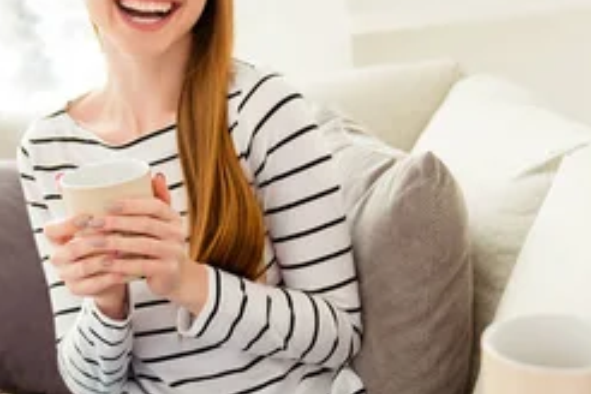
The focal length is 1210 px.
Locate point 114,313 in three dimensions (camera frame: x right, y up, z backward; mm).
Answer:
(-230, -148, -1529)

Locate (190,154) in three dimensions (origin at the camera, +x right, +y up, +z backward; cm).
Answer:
(-14, 6, -162)

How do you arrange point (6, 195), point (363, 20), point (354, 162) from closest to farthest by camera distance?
point (354, 162) → point (6, 195) → point (363, 20)

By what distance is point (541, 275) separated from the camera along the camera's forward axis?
56.5 inches

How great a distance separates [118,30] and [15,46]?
1565 mm

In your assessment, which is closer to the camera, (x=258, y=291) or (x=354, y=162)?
(x=258, y=291)

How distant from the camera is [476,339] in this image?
64.0 inches

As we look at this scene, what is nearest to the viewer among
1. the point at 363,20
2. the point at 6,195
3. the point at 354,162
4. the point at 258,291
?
the point at 258,291

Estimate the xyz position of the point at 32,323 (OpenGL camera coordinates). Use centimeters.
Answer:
(-48, -23, -220)

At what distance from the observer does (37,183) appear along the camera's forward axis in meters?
1.74

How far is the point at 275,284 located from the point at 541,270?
38 centimetres

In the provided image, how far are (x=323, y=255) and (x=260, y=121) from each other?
0.20 m

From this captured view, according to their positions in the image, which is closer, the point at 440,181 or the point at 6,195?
the point at 440,181

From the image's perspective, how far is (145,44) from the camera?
5.32 feet

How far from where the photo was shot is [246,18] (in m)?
2.87

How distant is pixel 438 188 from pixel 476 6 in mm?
1398

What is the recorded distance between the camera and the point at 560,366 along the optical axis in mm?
855

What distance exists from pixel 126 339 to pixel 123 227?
0.88 feet

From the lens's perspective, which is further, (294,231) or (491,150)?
(491,150)

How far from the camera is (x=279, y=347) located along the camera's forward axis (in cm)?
153

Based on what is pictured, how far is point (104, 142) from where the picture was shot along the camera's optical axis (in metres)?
1.69

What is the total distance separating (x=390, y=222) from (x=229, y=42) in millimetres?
343

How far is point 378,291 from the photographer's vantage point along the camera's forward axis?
1.57m
